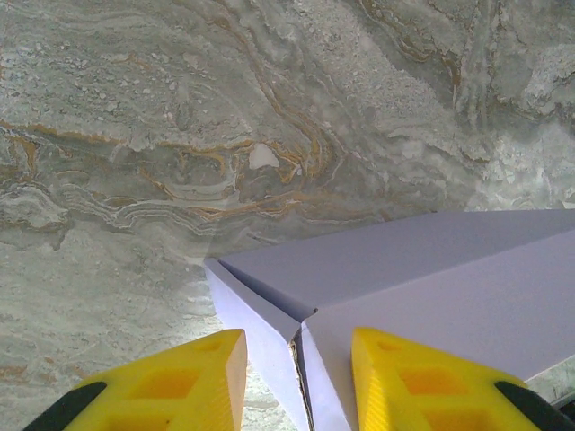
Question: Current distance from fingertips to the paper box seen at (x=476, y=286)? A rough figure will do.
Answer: It's 8 centimeters.

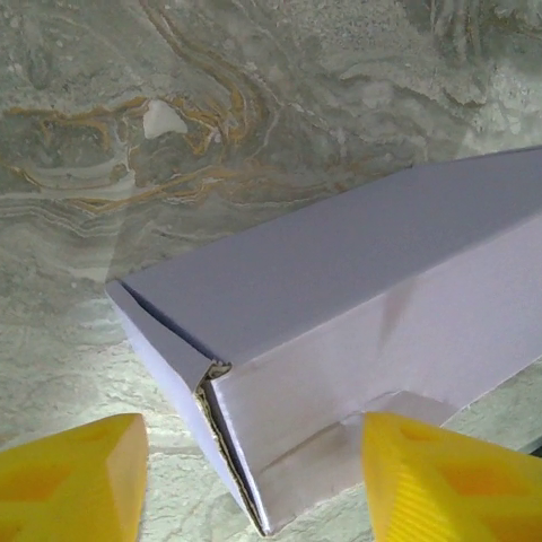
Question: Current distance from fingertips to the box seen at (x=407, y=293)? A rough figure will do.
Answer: It's 5 centimeters.

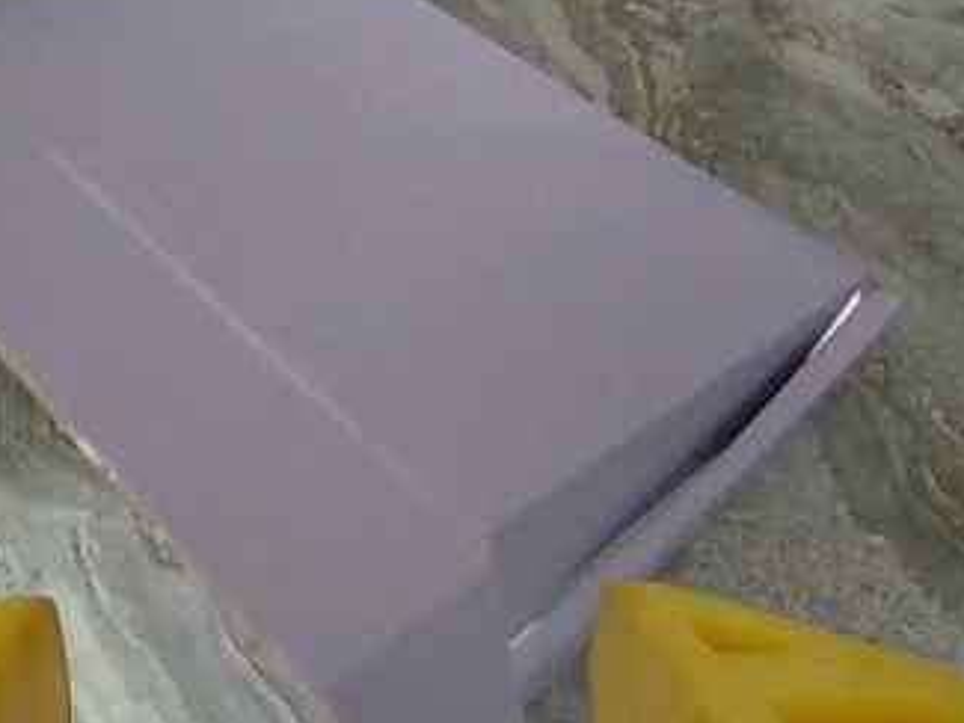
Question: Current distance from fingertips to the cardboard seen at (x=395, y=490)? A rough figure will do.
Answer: It's 8 centimeters.

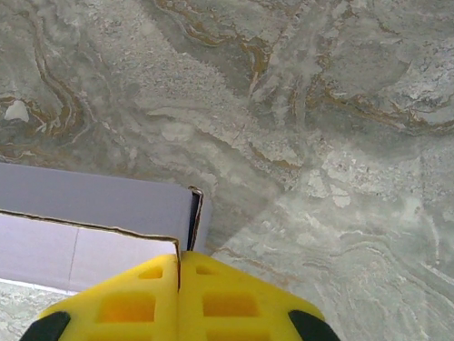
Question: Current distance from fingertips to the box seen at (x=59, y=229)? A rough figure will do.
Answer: It's 4 centimeters.

